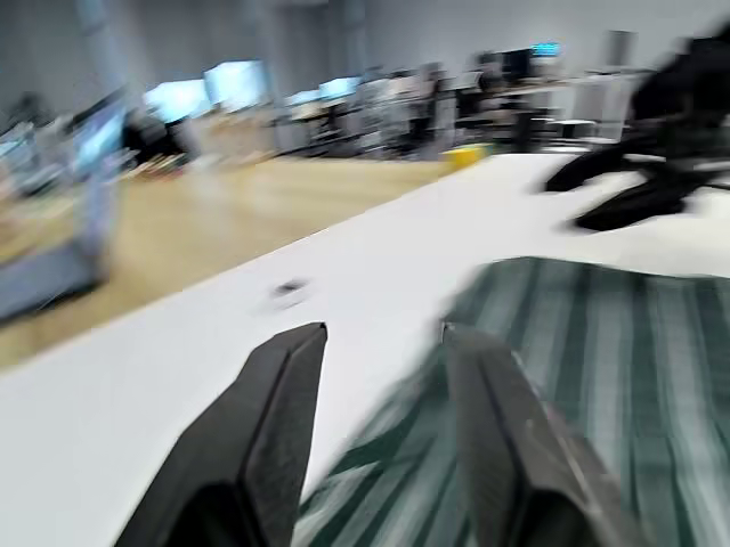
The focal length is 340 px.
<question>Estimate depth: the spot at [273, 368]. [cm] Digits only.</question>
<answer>7.0</answer>
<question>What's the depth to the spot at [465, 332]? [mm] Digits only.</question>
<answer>83</answer>
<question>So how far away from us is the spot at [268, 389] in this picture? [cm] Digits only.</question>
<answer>6.5</answer>
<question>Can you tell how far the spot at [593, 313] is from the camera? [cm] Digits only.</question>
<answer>25.8</answer>
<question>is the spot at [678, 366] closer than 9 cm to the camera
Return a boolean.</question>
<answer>False</answer>
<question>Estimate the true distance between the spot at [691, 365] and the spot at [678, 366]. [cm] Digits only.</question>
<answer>0.8</answer>
